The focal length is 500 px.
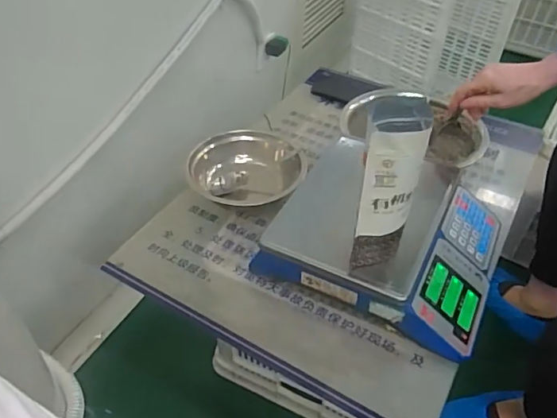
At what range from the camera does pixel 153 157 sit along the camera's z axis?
3.534 feet

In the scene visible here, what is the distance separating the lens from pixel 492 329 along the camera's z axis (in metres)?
1.240

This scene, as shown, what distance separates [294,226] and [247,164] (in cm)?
20.7

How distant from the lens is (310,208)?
0.835 meters

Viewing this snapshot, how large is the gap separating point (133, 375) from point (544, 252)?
0.908m

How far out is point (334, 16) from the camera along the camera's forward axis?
5.661 ft

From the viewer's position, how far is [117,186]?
1039 millimetres

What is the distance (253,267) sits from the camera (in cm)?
78.2

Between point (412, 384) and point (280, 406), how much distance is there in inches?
16.48

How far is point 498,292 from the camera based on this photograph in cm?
118.6

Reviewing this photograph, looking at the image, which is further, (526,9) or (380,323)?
(526,9)

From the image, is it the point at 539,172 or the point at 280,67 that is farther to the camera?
the point at 280,67

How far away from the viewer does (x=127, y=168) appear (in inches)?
40.79

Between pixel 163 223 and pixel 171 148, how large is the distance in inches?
10.14

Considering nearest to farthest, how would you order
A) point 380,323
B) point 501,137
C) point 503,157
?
point 380,323, point 503,157, point 501,137

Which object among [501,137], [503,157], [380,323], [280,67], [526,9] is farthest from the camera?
[526,9]

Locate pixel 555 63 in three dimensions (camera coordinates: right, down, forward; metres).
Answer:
(0.420, -0.220, 0.772)

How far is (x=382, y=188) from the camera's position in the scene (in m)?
0.585

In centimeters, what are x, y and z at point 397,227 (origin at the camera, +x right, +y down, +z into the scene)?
(15.1, 2.4, 64.1)

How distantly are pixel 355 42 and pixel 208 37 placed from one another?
704 millimetres

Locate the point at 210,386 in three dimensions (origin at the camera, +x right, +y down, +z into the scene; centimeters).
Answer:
(-14.5, 37.8, 105.4)

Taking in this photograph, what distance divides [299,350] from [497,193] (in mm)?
534

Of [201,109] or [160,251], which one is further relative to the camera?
[201,109]
